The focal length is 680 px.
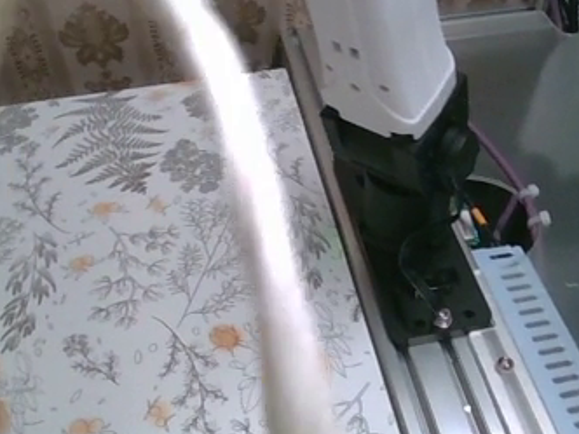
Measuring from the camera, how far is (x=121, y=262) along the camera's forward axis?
0.51 metres

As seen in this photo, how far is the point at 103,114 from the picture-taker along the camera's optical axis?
0.65 m

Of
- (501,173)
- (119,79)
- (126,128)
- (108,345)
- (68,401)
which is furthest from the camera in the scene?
(119,79)

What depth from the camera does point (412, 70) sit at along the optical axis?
34.8 cm

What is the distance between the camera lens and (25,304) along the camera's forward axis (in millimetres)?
490

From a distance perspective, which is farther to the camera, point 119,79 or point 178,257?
point 119,79

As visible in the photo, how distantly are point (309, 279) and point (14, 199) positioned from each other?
25.9cm

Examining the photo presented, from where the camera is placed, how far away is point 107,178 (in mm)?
581

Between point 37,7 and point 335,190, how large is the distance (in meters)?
0.35

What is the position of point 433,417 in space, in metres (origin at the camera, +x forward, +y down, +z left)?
(0.408, 0.123, -0.088)

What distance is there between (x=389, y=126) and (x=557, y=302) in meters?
0.20

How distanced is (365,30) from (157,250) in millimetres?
267

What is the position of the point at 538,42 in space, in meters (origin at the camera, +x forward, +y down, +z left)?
(0.705, -0.183, -0.261)

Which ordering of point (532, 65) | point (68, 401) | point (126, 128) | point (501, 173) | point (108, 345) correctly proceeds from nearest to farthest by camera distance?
point (68, 401), point (108, 345), point (501, 173), point (126, 128), point (532, 65)

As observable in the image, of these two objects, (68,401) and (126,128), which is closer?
(68,401)

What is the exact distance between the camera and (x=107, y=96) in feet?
2.19

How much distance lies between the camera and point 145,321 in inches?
18.65

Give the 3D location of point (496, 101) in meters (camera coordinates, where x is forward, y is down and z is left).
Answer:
(0.638, -0.109, -0.196)

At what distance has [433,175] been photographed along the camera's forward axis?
0.41m

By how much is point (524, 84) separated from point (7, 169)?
48.2 cm

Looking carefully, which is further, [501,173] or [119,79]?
[119,79]

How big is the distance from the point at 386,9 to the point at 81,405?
30.0 centimetres

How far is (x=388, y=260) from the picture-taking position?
48.5 centimetres
